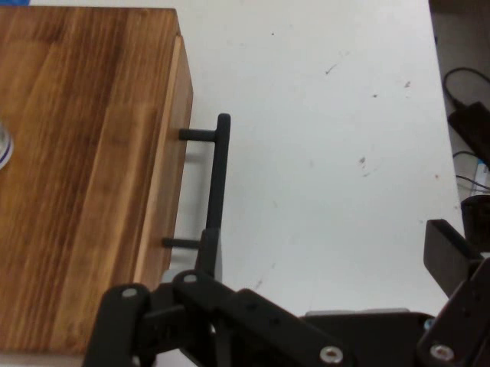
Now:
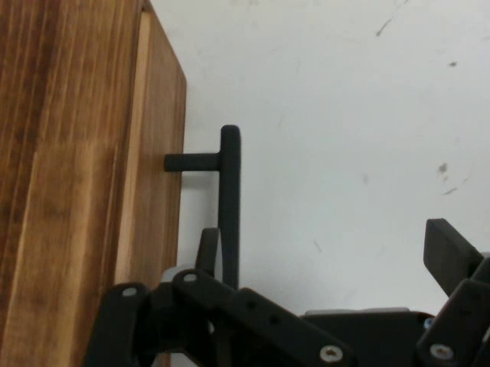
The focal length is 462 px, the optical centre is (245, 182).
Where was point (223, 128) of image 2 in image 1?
[219, 115]
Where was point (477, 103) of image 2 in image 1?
[387, 122]
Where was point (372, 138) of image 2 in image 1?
[318, 138]
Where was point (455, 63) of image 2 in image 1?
[376, 96]
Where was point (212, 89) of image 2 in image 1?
[211, 97]
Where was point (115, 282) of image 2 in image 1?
[154, 184]
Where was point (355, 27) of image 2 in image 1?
[312, 67]
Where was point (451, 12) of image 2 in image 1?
[376, 64]
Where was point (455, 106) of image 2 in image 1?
[373, 123]
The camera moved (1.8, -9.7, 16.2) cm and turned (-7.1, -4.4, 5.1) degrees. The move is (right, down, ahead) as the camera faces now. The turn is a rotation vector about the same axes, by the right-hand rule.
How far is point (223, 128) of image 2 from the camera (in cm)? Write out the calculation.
Same point in image 1: (219, 115)
Lens distortion: small
With the camera's turn undone = (219, 115) rotated by (7.1, 4.4, -5.1) degrees = (246, 56)
Shift in y = 56 - 128 = -72 px
Pixels from centre = 56 - 182 = -126 px
Depth = (focal length * move down - pixels from centre * move ahead) / shift = (462 * (-9.7) - (-126) * 16.2) / (-72) = (-4481.4 - (-2041.2)) / (-72) = -2440.2 / (-72) = 33.9 cm
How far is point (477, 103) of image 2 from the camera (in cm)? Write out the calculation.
Same point in image 1: (387, 122)
Lens distortion: small
With the camera's turn undone = (387, 122) rotated by (7.1, 4.4, -5.1) degrees = (422, 45)
Shift in y = 45 - 103 = -58 px
Pixels from centre = 45 - 182 = -137 px
Depth = (focal length * move down - pixels from centre * move ahead) / shift = (462 * (-9.7) - (-137) * 16.2) / (-58) = (-4481.4 - (-2219.4)) / (-58) = -2262 / (-58) = 39.0 cm
